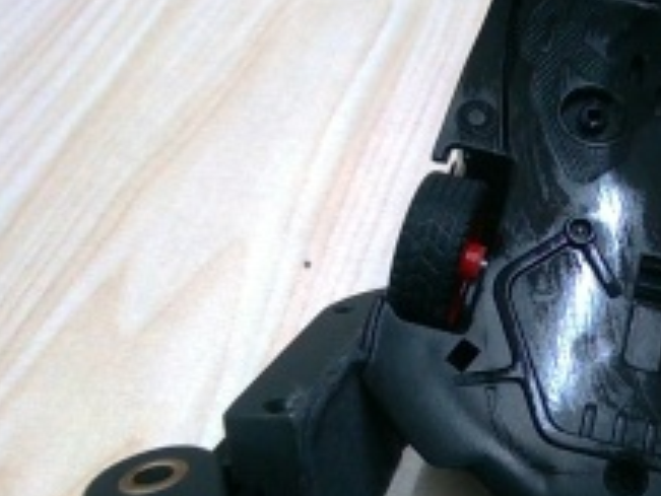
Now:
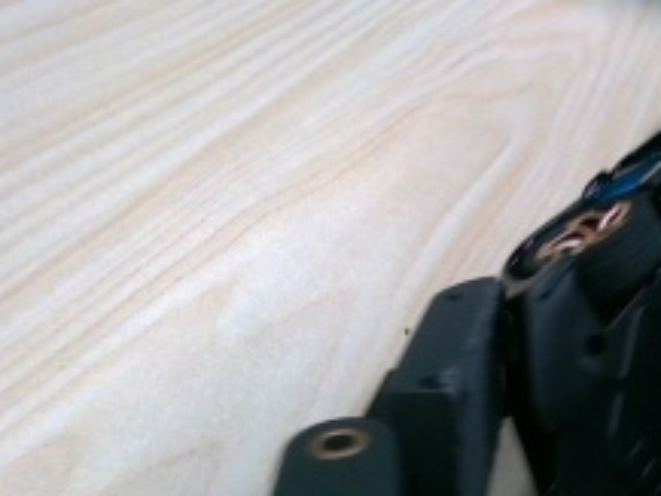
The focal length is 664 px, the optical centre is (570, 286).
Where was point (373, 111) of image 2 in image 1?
[236, 26]
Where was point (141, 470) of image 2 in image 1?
[70, 485]
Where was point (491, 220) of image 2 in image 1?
[384, 107]
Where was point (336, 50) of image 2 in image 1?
out of view
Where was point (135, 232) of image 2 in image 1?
[22, 246]
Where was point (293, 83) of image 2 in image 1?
[150, 26]
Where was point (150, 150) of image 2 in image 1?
[21, 154]
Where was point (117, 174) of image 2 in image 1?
out of view
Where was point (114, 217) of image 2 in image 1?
out of view
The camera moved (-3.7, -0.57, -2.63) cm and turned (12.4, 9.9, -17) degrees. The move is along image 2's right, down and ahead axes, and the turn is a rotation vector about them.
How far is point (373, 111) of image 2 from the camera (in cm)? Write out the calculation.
Same point in image 1: (236, 26)
Lens distortion: small
Without the rotation = (236, 26) rotated by (-12.4, -9.9, 17) degrees = (188, 61)
Parallax in x = 188 - 373 = -185 px
Pixels from centre = 188 - 570 = -382 px
Depth = (focal length · move right - pixels from centre · move ahead) / parallax = (664 · (-3.7) - (-382) · (-2.63)) / (-185) = (-2456.8 - 1004.66) / (-185) = -3461.46 / (-185) = 18.7 cm
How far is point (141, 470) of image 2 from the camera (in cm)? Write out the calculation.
Same point in image 1: (70, 485)
Lens distortion: small
Without the rotation = (70, 485) rotated by (-12.4, -9.9, 17) degrees = (-263, 483)
Parallax in x = -263 - 141 = -404 px
Pixels from centre = -263 - 570 = -833 px
Depth = (focal length · move right - pixels from centre · move ahead) / parallax = (664 · (-3.7) - (-833) · (-2.63)) / (-404) = (-2456.8 - 2190.79) / (-404) = -4647.59 / (-404) = 11.5 cm
